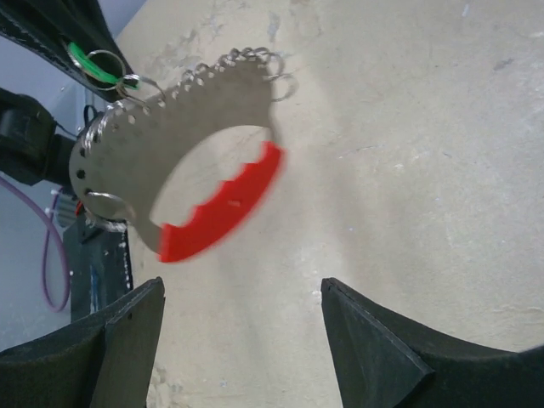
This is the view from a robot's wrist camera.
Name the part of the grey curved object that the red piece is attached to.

Its lower edge

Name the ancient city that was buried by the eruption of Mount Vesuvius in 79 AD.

Pompeii

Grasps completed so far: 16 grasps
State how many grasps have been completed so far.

16 grasps have been completed so far.

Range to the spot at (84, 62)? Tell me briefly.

0.157m.

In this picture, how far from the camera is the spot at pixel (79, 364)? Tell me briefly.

0.069m or so.

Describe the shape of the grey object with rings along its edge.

It is a curved, crescent-like shape.

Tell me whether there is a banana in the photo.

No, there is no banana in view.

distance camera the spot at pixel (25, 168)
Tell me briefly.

Approximately 0.406m.

